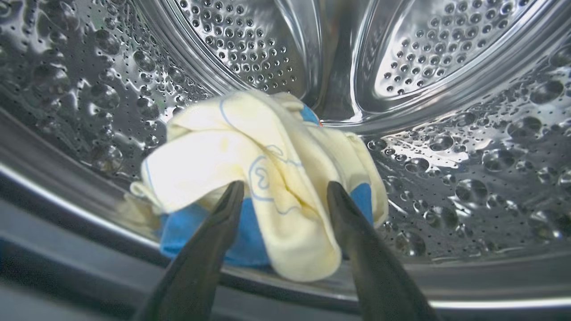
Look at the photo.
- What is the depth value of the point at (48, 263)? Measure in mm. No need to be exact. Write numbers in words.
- eighty millimetres
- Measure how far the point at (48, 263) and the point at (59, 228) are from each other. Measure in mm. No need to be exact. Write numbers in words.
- fourteen millimetres
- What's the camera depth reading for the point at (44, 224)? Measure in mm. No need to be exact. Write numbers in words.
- eighty-five millimetres
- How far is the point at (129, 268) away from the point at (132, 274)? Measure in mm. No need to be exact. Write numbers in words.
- three millimetres
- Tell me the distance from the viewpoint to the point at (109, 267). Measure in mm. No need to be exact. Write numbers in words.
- ninety-three millimetres
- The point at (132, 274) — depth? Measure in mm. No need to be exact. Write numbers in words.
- ninety-six millimetres
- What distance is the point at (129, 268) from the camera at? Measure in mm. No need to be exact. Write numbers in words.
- ninety-six millimetres
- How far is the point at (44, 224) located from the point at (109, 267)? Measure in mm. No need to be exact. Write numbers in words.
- thirty-two millimetres
